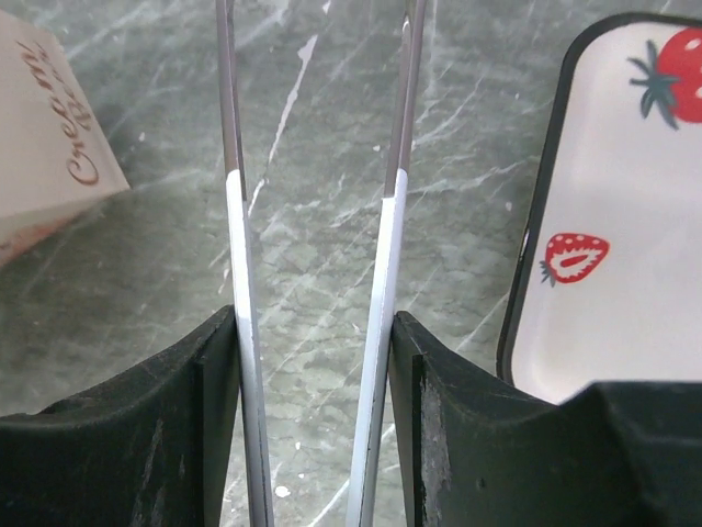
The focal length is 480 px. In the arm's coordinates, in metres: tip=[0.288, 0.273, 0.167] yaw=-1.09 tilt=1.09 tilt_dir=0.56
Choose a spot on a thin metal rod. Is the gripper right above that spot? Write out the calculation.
Thin metal rod: pixel (258, 474)
Where the gripper would land: (367, 342)
Offset right in the image ≈ -0.015 m
Offset up in the image ≈ -0.043 m
Image right, in the arm's axes = (cos(yaw), sin(yaw)) = (cos(-1.09), sin(-1.09)) = (0.462, -0.887)
Image up, in the arm's axes = (-sin(yaw), cos(yaw)) = (0.887, 0.462)
Move = offset right * image right + offset up * image up = -0.015 * (0.462, -0.887) + (-0.043) * (0.887, 0.462) = (-0.045, -0.007) m
Goal = tip + move = (0.288, 0.273) + (-0.045, -0.007) = (0.243, 0.266) m
Distance to move = sqrt((-0.045)^2 + (-0.007)^2) = 0.046 m
Lined up (within 0.02 m)? 0.046 >= 0.02, so no
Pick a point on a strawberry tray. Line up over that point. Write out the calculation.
Strawberry tray: pixel (652, 296)
Where the gripper would land: (367, 342)
Offset right in the image ≈ 0.166 m
Offset up in the image ≈ 0.024 m
Image right, in the arm's axes = (cos(yaw), sin(yaw)) = (cos(-1.09), sin(-1.09)) = (0.462, -0.887)
Image up, in the arm's axes = (-sin(yaw), cos(yaw)) = (0.887, 0.462)
Move = offset right * image right + offset up * image up = 0.166 * (0.462, -0.887) + 0.024 * (0.887, 0.462) = (0.098, -0.136) m
Goal = tip + move = (0.288, 0.273) + (0.098, -0.136) = (0.386, 0.137) m
Distance to move = sqrt(0.098^2 + (-0.136)^2) = 0.168 m
Lined up before moving (within 0.02 m)? 0.168 >= 0.02, so no
